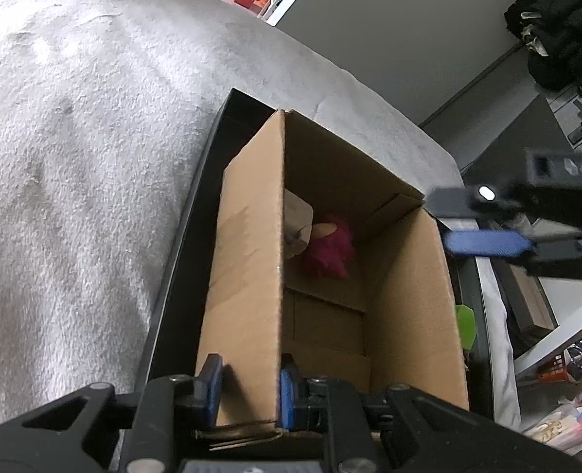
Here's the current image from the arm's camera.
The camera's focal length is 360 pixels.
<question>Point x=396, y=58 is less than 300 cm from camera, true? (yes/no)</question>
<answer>yes</answer>
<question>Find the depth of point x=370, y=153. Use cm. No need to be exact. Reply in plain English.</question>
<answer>The estimated depth of point x=370, y=153 from the camera is 54 cm.</answer>
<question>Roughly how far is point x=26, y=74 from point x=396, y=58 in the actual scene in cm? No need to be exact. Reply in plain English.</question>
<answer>Taking depth into account, point x=26, y=74 and point x=396, y=58 are 164 cm apart.</answer>
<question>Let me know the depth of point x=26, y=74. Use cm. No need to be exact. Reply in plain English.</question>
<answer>In camera coordinates, point x=26, y=74 has a depth of 24 cm.</answer>
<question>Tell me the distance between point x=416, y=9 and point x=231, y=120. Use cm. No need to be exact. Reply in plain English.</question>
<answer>distance from point x=416, y=9 to point x=231, y=120 is roughly 147 cm</answer>
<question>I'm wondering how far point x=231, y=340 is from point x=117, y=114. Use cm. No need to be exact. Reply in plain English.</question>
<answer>distance from point x=117, y=114 to point x=231, y=340 is roughly 23 cm</answer>
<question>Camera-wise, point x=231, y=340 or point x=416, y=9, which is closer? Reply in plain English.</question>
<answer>In this photo, of point x=231, y=340 and point x=416, y=9, the one closer to the camera is point x=231, y=340.</answer>
